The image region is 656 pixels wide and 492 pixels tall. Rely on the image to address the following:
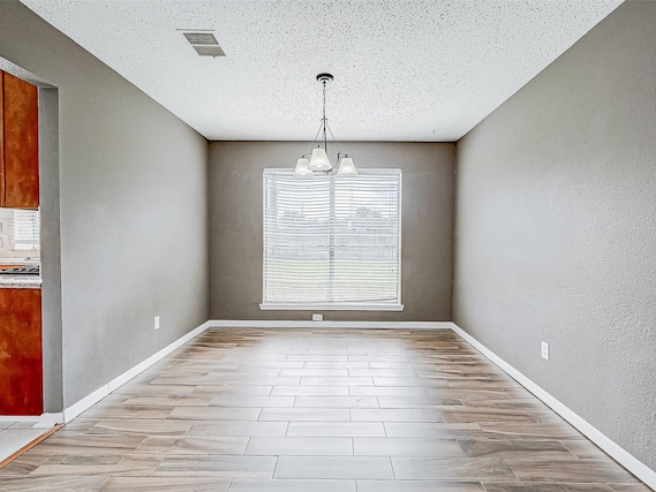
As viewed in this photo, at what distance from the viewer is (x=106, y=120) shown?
321 centimetres

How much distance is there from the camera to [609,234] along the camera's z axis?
2.36m

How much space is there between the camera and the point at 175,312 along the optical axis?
4.54 meters

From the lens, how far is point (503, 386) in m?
3.37

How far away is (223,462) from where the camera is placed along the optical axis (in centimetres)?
223

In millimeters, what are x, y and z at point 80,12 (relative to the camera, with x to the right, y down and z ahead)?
(-1484, -1402, 2435)

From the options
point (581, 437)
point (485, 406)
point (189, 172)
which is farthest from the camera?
point (189, 172)

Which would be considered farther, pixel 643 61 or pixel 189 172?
pixel 189 172

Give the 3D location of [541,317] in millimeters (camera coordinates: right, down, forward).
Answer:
(1674, 561, 3153)

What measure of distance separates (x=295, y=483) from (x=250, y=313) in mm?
3720

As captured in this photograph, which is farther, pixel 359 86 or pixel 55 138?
pixel 359 86

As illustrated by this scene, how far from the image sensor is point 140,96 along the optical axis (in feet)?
12.2

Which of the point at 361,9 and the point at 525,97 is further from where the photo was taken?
the point at 525,97

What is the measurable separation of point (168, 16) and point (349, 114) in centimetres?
221

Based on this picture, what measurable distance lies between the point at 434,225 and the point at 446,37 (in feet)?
10.5

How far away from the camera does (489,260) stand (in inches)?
168

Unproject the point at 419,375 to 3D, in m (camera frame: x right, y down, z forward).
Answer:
(0.83, 1.17, 3.65)

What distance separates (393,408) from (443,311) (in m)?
2.92

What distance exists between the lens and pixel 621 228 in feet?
7.39

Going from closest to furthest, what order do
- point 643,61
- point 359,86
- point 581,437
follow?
point 643,61
point 581,437
point 359,86

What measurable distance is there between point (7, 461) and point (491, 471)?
8.65 ft

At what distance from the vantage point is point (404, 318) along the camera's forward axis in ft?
18.4

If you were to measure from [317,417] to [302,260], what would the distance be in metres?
3.08
